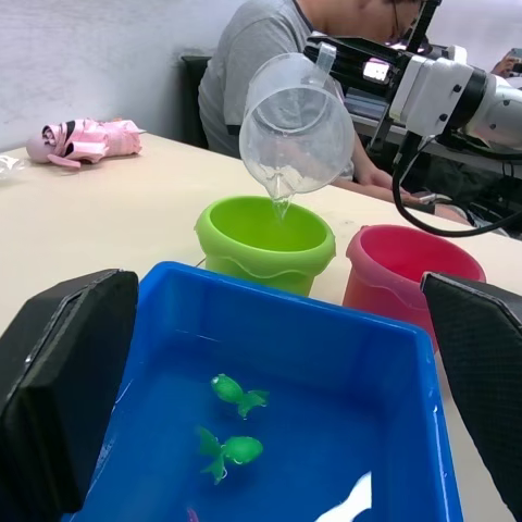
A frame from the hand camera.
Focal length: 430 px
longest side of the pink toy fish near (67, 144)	17.1 centimeters
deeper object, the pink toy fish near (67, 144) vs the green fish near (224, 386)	The pink toy fish
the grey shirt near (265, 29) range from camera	82.0 centimeters
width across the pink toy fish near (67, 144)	6.1 centimeters
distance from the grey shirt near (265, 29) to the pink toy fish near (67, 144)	44.7 centimeters
